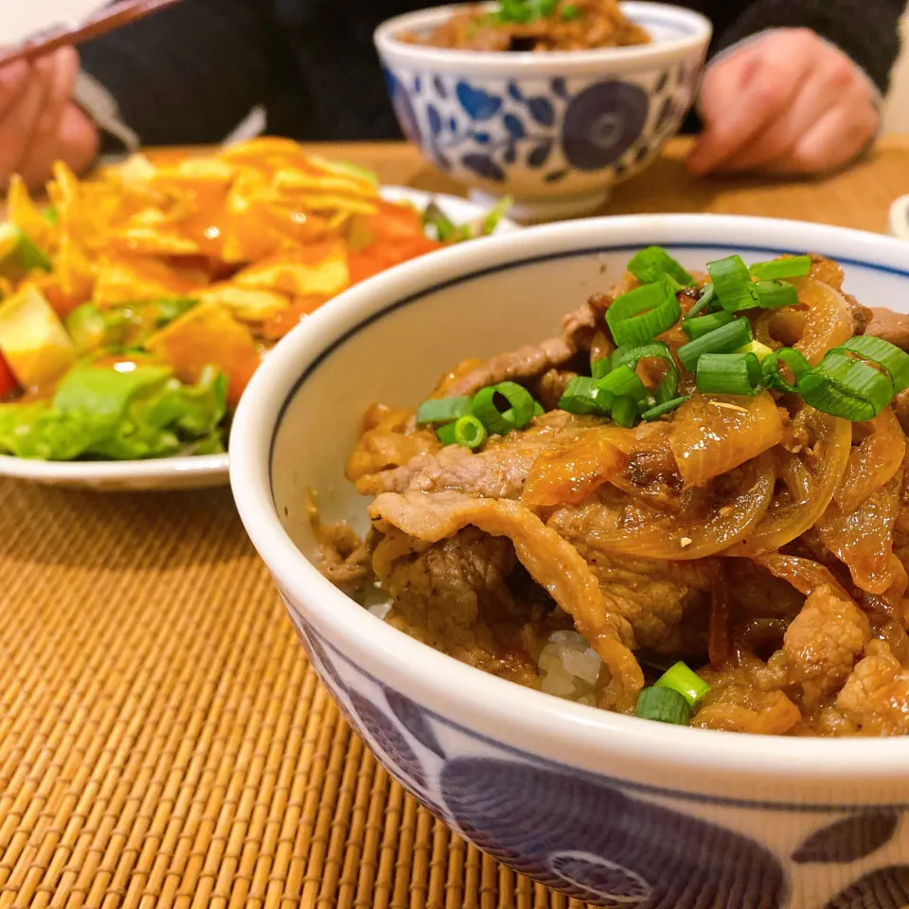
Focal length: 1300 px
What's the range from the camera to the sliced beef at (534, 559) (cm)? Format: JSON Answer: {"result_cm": 20.1}
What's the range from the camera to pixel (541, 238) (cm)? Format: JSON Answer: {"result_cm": 26.8}
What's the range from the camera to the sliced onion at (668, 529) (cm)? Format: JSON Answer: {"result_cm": 20.4}
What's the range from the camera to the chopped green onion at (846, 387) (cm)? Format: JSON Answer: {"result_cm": 20.0}
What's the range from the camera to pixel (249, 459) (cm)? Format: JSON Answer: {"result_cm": 20.7}
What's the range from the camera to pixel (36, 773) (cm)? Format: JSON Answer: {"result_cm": 24.5}
